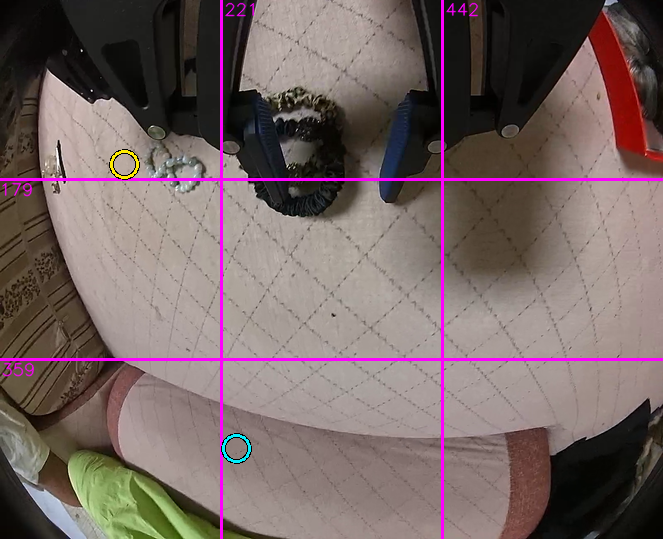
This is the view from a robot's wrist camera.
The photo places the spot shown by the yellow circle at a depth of 0.160 metres.
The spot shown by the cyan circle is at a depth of 0.256 metres.
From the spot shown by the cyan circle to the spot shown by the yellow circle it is 0.357 metres.
